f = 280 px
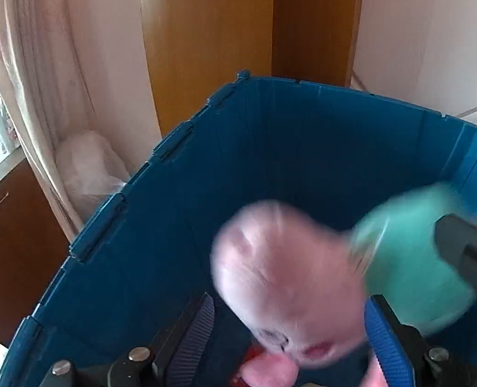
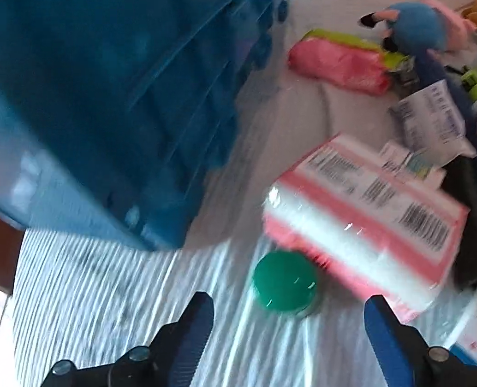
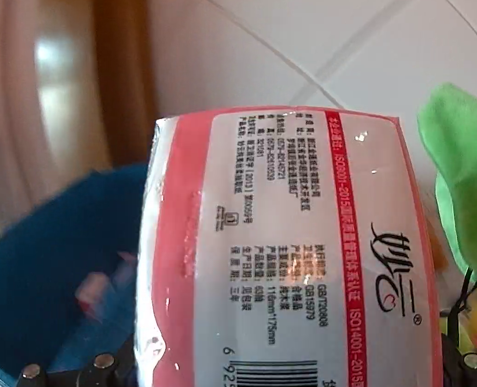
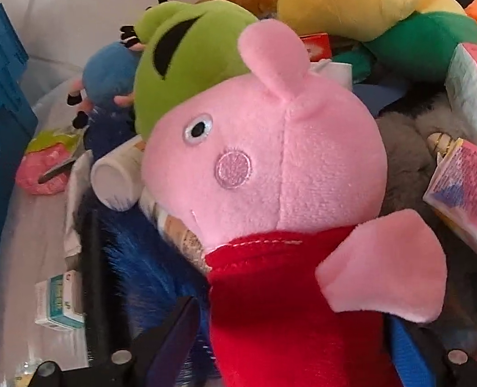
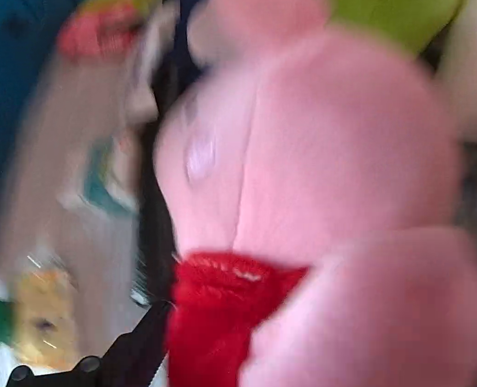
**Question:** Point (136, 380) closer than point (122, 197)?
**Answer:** Yes

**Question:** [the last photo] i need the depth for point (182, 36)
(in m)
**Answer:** The camera is 0.170 m from point (182, 36).

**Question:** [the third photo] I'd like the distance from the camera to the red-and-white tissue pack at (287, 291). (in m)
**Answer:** Roughly 0.069 m.

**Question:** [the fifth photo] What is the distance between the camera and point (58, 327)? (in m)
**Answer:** The camera is 0.156 m from point (58, 327).

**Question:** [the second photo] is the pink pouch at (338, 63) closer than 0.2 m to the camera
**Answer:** No

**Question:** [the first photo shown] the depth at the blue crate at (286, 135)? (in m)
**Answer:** 0.482 m.

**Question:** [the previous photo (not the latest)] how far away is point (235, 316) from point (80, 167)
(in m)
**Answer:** About 0.218 m apart.

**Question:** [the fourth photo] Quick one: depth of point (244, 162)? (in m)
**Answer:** It's about 0.095 m away.

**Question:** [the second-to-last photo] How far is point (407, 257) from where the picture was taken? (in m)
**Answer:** The depth is 0.079 m.

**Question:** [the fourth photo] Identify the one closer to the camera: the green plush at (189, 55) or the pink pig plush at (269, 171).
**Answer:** The pink pig plush, I think.

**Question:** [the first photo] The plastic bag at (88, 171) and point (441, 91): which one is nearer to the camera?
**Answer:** Going with point (441, 91).

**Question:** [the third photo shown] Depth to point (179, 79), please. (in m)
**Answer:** Around 0.762 m.

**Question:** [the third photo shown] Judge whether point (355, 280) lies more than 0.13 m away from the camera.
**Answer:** No

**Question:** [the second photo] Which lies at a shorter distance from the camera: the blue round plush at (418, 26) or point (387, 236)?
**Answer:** Point (387, 236), by the look of it.

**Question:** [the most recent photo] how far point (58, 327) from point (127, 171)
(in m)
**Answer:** That's roughly 0.123 m.

